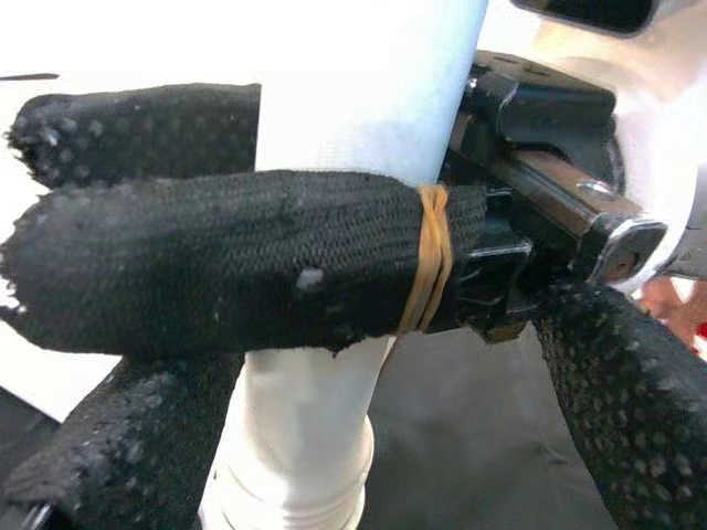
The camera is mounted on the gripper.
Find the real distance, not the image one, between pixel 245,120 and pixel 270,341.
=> Estimated: 3.9 cm.
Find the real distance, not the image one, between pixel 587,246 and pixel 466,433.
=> Estimated: 23.9 cm.
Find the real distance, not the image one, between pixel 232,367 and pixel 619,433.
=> Estimated: 6.4 cm.
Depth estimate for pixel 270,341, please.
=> Pixel 270,341 sits about 6.8 cm away.
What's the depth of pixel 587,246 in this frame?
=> Maybe 7.6 cm.
